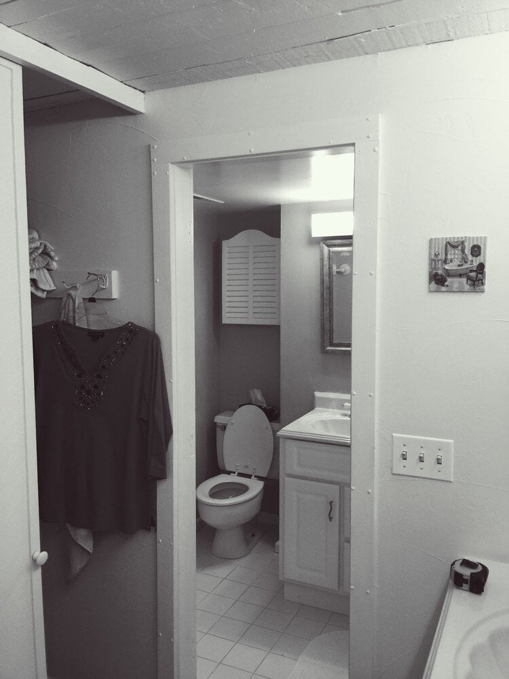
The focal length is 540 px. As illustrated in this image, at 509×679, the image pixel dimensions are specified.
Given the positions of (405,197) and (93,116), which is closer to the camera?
(405,197)

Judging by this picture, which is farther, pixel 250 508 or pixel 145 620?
pixel 250 508

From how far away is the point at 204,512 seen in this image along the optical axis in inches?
126

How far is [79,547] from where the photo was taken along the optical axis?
1.93 metres

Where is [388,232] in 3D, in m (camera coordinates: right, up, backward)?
(0.37, 0.29, -1.47)

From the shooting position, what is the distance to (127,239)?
1.83 meters

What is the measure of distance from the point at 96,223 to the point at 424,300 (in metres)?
1.14

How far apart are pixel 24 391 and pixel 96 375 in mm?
382

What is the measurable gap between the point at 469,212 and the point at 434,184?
12cm

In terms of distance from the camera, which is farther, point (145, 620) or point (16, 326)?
point (145, 620)

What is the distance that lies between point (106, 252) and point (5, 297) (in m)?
0.54

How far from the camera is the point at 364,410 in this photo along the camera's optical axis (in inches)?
59.9

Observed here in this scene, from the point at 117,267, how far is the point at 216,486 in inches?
78.9

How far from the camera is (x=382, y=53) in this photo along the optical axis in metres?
1.44

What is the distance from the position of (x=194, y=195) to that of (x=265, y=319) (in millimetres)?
934

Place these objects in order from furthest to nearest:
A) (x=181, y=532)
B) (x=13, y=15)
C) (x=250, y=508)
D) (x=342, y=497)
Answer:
1. (x=250, y=508)
2. (x=342, y=497)
3. (x=181, y=532)
4. (x=13, y=15)

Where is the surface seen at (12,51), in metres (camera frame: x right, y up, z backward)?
(-0.59, 0.71, -1.32)

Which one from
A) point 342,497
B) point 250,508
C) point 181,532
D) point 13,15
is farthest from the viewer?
point 250,508

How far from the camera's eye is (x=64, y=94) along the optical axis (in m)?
1.80

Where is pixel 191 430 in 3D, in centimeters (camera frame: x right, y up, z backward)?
(-22, -32, -187)

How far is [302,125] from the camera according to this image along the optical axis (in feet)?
5.04

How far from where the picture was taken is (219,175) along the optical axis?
254 centimetres

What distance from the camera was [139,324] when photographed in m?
1.84
